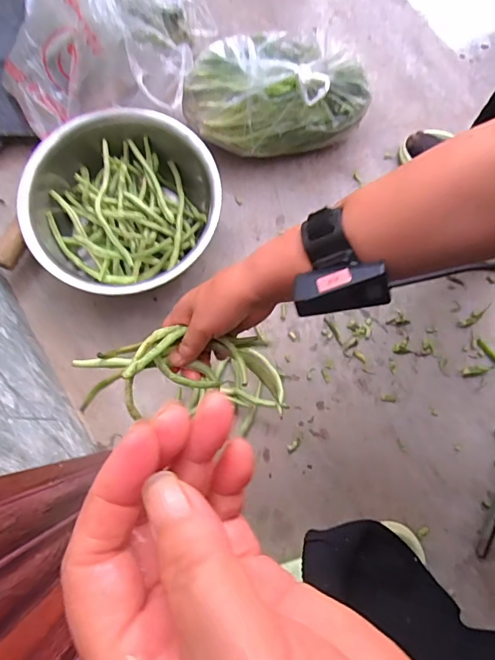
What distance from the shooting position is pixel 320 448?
2.114 ft

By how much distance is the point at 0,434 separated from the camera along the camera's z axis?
0.384m

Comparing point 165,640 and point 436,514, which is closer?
point 165,640

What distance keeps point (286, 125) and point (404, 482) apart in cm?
52.9

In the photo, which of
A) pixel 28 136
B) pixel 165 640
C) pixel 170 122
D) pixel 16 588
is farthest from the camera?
pixel 28 136

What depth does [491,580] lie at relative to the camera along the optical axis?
630 mm

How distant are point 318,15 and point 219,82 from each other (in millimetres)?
305

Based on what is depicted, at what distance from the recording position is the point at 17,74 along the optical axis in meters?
0.618

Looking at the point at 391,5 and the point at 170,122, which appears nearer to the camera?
the point at 170,122

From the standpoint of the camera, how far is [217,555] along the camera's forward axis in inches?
5.09

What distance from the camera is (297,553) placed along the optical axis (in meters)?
0.609

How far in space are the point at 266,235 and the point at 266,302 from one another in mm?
310

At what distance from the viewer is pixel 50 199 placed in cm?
64.8

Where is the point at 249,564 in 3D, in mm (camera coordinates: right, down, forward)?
(0, 85, 171)

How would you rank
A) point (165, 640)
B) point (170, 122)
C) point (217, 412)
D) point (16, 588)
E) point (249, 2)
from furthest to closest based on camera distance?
point (249, 2), point (170, 122), point (16, 588), point (217, 412), point (165, 640)

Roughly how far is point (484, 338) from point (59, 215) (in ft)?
2.128

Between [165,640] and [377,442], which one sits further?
[377,442]

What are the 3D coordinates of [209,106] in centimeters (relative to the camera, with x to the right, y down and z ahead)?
(-5.7, -32.9, 65.1)

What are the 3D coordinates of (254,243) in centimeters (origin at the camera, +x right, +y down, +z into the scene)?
(0.9, -13.6, 70.0)

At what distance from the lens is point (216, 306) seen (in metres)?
0.408

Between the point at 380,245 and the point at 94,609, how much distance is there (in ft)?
0.988

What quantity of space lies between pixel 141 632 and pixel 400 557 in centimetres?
44.4

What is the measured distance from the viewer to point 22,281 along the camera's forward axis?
65.7 centimetres
